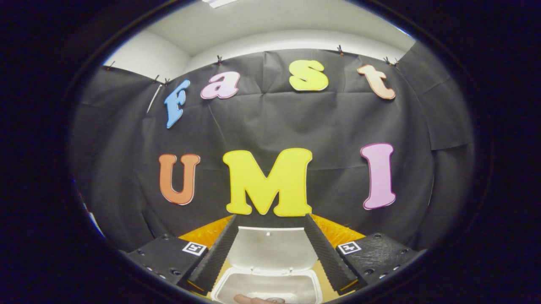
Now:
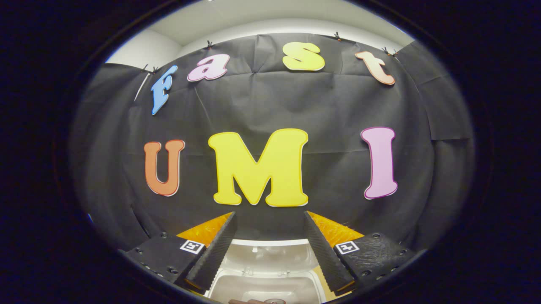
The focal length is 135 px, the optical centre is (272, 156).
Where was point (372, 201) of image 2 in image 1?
[371, 211]
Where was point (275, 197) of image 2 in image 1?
[282, 208]
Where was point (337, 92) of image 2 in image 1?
[339, 111]
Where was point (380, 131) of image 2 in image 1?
[379, 147]
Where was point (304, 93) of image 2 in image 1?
[310, 113]
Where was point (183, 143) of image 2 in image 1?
[198, 158]
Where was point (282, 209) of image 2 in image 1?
[288, 218]
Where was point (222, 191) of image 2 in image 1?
[235, 202]
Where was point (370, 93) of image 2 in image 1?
[370, 110]
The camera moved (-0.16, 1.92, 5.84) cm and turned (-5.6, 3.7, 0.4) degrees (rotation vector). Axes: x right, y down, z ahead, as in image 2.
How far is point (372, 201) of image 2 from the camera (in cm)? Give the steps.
Same point in image 1: (371, 211)
Lens distortion: too large to triangulate
Depth ≈ 38.4 cm
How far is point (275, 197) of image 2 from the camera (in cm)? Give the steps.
Same point in image 1: (282, 208)
Lens distortion: too large to triangulate
Depth ≈ 44.3 cm
